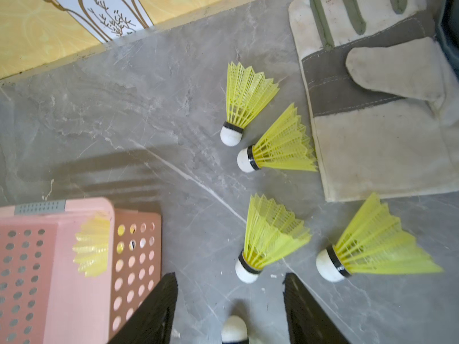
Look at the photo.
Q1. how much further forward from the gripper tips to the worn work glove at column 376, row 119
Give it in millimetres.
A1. ~142 mm

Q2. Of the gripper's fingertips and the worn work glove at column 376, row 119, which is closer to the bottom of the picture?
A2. The gripper's fingertips

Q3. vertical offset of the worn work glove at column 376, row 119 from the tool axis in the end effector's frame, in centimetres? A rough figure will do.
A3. Up 4 cm

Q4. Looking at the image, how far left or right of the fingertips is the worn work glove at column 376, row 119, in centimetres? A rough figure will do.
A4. Right 15 cm

